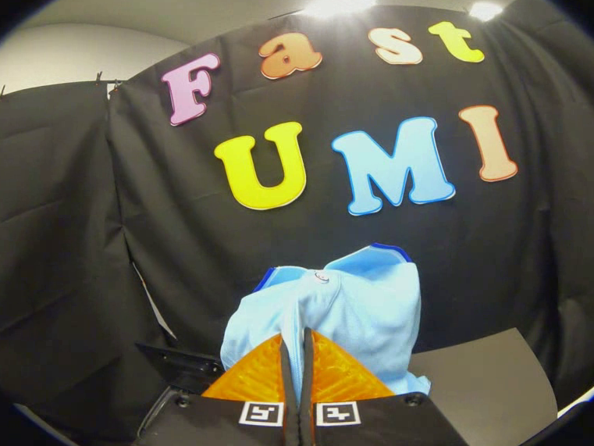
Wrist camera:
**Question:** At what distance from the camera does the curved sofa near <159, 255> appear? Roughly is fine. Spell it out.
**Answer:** Not in this picture.

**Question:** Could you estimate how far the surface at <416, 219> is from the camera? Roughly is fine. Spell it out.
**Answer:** Thirty inches.

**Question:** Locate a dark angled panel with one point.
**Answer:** <183, 365>

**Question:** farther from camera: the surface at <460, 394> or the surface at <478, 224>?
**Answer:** The surface at <478, 224>.

